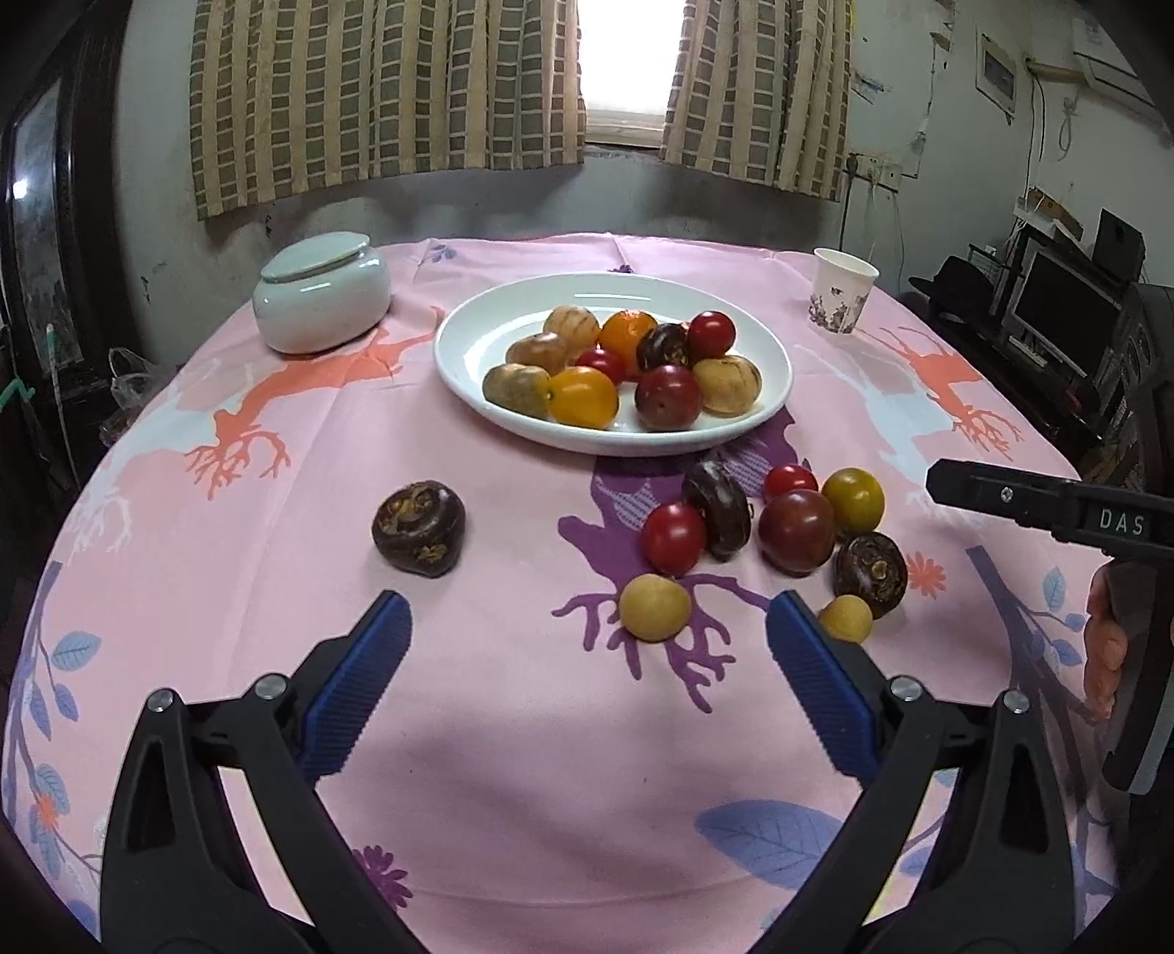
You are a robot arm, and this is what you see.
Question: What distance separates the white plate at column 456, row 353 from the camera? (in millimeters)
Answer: It's roughly 302 millimeters from the lens.

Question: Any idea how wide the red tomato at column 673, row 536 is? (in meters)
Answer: Something like 0.032 meters.

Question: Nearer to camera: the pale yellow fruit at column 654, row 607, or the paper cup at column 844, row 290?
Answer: The nearer one is the pale yellow fruit.

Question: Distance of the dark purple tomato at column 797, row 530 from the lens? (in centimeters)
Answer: It's 18.5 centimeters away.

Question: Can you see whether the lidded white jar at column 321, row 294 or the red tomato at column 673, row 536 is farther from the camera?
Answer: That would be the lidded white jar.

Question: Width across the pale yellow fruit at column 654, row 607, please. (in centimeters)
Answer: roughly 2.8 centimeters

